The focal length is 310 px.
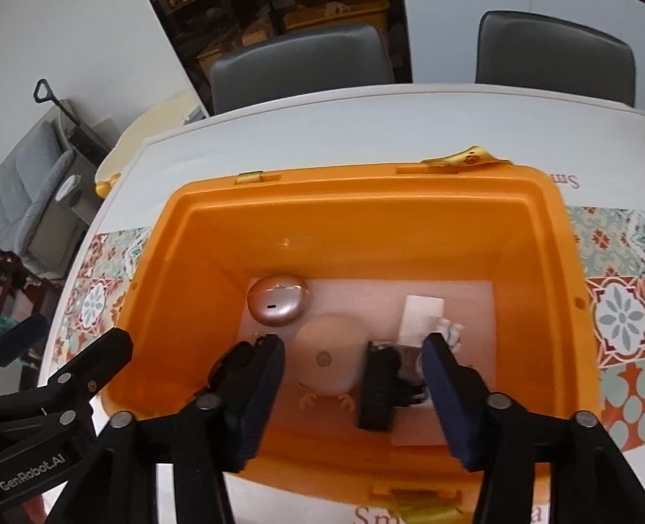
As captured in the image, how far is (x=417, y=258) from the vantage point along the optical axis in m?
0.254

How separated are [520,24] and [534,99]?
0.511 feet

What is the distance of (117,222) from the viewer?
1.704 ft

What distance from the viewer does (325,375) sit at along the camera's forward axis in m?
0.237

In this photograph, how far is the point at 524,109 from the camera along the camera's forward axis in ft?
1.303

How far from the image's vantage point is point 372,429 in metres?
0.216

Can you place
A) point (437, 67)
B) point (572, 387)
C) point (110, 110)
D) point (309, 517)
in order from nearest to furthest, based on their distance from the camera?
point (572, 387) → point (309, 517) → point (437, 67) → point (110, 110)

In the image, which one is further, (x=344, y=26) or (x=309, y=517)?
(x=344, y=26)

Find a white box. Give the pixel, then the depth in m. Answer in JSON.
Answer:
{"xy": [422, 315], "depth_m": 0.250}

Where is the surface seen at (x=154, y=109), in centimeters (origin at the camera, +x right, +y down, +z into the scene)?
(-97.6, -85.7, 145.1)

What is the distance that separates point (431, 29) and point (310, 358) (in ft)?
3.104

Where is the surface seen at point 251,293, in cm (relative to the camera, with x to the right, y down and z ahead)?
(-7.1, 3.1, 30.6)

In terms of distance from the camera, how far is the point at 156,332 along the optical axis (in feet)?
0.691

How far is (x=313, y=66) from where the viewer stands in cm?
52.0

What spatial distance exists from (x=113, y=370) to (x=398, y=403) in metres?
0.199

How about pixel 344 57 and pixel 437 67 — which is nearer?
pixel 344 57

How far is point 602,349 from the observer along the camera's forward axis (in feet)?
0.682

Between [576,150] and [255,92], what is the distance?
0.599m
